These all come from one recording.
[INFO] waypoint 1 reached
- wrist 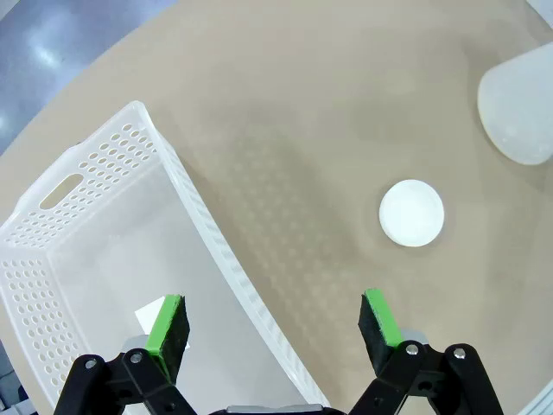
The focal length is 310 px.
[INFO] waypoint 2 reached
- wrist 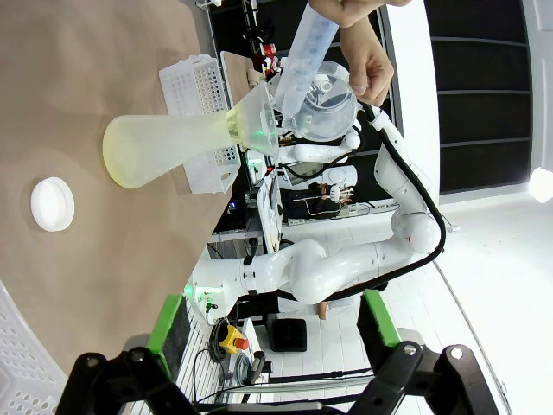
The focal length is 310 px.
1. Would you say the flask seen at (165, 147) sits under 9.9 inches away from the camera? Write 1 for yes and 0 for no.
0
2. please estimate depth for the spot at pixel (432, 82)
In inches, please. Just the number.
151.3
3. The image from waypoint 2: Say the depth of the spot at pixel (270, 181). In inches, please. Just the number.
99.4
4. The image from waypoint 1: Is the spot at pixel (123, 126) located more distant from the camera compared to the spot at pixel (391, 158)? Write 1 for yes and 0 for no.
0
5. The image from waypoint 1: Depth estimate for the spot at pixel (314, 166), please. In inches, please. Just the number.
10.0
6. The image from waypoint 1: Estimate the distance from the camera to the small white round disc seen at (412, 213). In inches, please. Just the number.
9.2
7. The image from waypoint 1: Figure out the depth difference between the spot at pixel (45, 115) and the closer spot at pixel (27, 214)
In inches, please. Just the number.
3.5
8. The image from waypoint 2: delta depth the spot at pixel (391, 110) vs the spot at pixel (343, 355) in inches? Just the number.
54.9
